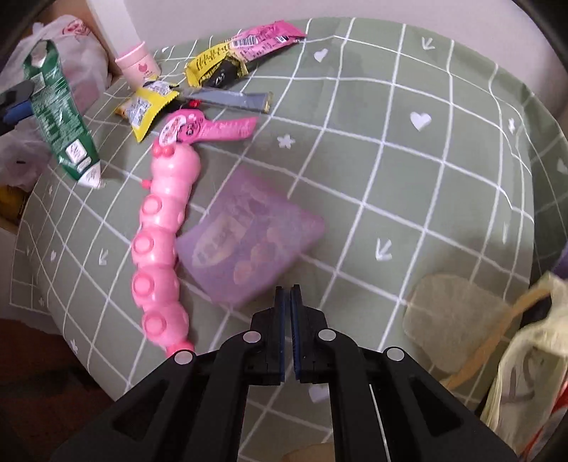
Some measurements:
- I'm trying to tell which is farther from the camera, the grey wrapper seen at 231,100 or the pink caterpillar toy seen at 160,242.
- The grey wrapper lies farther out.
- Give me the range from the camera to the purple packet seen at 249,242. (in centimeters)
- Estimated at 13 centimeters.
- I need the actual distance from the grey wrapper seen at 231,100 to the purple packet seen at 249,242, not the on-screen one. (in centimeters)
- Straight line: 14 centimeters.
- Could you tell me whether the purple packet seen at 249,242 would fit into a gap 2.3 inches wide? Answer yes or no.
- no
